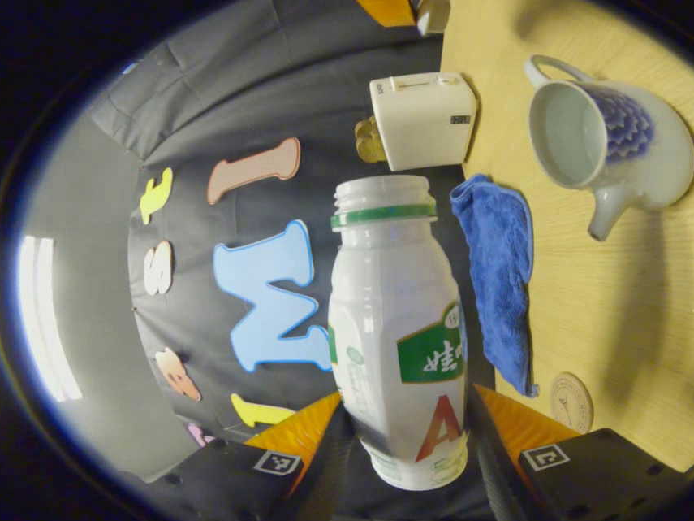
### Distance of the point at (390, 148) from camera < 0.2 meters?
no

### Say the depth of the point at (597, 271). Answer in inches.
I'd say 5.7 inches.

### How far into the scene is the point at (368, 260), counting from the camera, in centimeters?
Around 8.9 centimeters.

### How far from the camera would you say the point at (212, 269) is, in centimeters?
70.7 centimeters.

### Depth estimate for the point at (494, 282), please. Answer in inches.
That's 14.0 inches.

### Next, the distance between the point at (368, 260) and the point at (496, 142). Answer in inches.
Looks like 14.9 inches.

